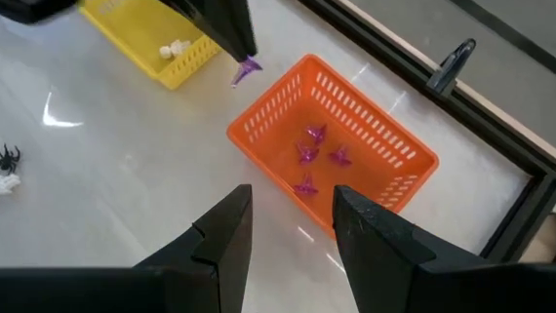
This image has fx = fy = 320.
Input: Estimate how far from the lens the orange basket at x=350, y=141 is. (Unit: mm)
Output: about 329 mm
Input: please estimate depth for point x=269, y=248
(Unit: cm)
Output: about 30.4 cm
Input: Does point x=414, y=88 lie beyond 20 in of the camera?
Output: no
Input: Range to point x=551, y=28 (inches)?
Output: about 55.7 in
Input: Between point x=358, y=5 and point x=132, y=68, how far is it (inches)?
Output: about 51.1 in
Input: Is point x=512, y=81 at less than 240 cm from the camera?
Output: yes
